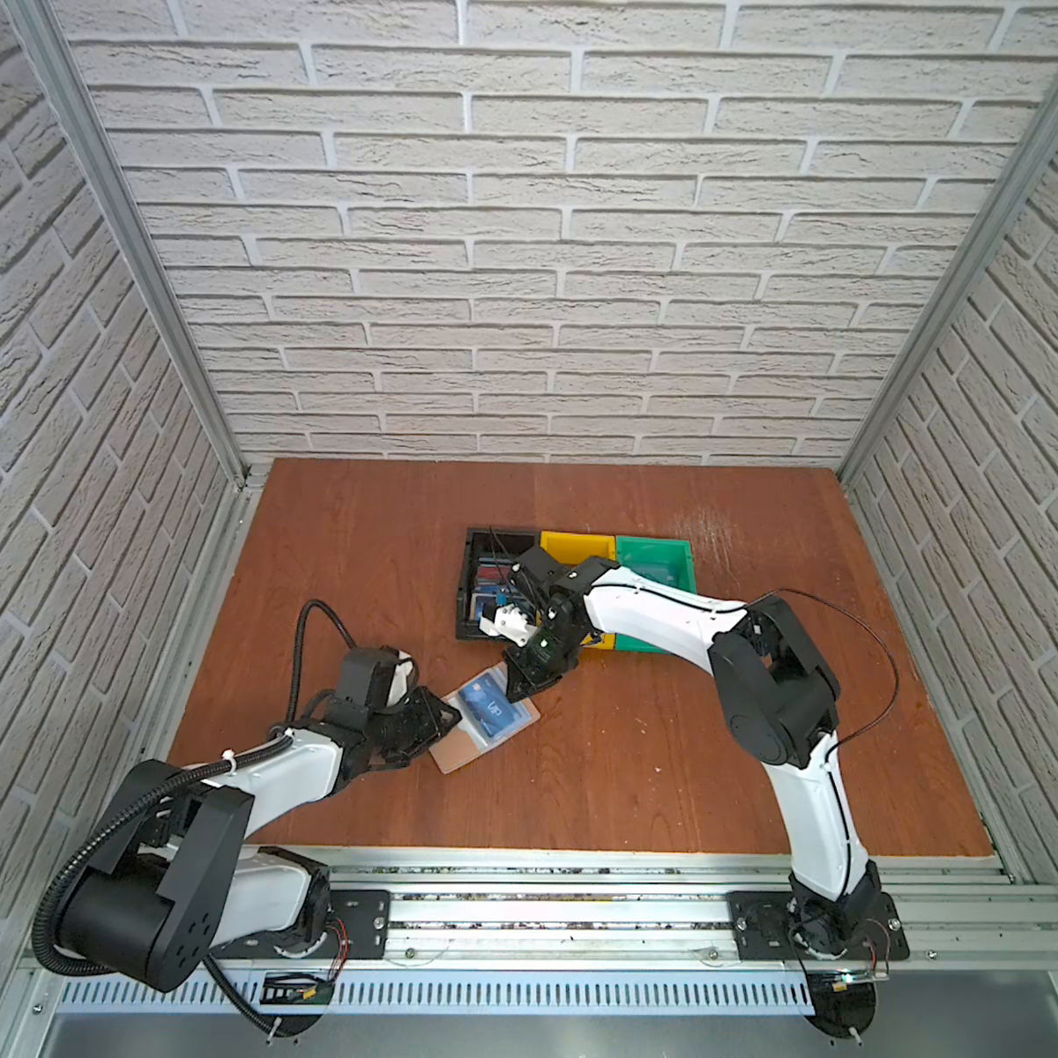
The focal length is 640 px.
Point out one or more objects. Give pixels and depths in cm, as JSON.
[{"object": "aluminium base rail", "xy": [461, 919], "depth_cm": 77.1}]
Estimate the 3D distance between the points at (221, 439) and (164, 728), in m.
0.523
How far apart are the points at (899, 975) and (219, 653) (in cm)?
98.9
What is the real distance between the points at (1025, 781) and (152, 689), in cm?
124.8
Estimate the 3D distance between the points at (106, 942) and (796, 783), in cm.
55.7
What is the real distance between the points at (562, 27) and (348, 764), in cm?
85.8
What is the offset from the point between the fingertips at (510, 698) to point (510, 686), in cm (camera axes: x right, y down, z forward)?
0.1, -2.2, -1.7
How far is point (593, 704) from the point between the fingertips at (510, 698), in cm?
12.8
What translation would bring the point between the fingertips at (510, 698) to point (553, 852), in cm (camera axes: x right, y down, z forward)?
5.6, 17.3, -9.6
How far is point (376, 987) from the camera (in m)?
0.717
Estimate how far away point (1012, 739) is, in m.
0.865
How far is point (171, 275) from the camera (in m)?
0.970
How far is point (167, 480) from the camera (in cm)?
103.2
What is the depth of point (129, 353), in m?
0.922
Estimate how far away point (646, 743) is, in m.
0.909
